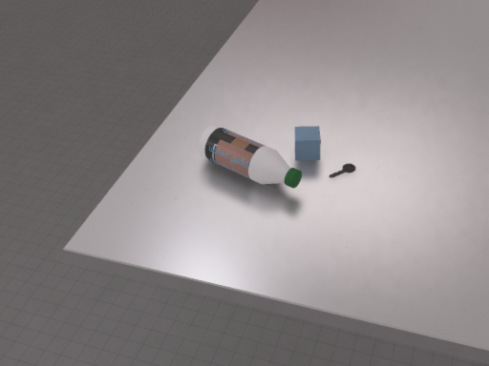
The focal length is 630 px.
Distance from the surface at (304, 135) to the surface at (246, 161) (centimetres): 11.9
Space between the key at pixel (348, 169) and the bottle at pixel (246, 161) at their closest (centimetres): 5.9
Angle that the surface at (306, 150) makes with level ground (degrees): 90
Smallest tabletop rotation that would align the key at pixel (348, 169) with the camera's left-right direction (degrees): 31
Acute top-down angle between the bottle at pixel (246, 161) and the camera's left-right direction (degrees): 39
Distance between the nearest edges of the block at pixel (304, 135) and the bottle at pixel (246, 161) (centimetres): 4.0
